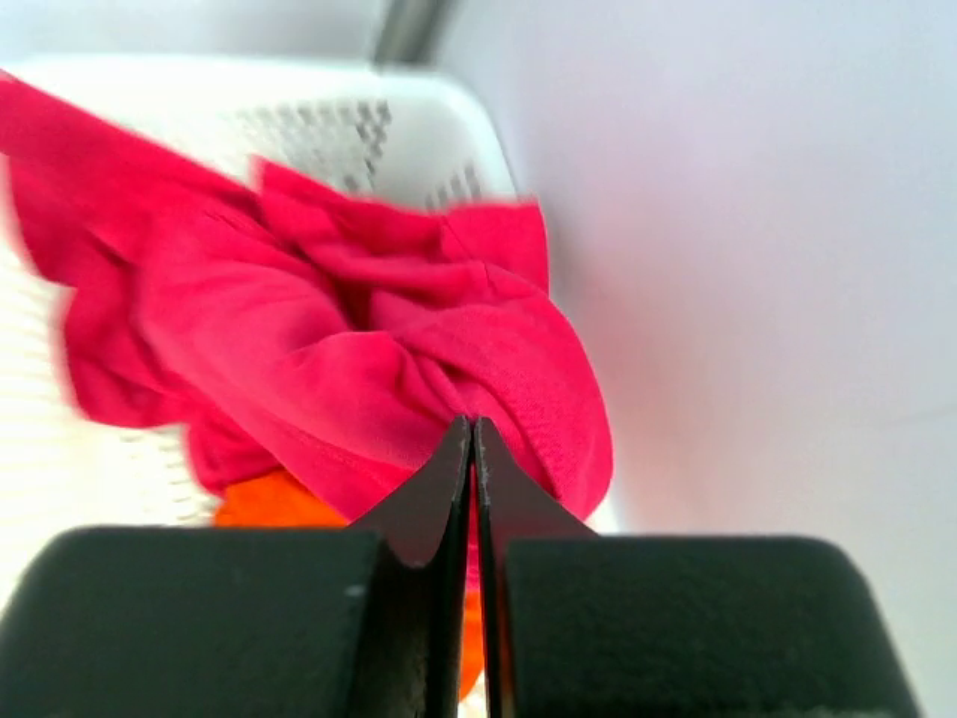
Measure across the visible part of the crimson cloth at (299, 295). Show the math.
True size: about 15.6 cm
Endpoints: (256, 474), (326, 188)
Size in the image = sqrt((326 - 256)^2 + (474 - 188)^2) = 294 px
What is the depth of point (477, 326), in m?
0.217
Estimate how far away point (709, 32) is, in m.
0.197
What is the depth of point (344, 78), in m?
0.290
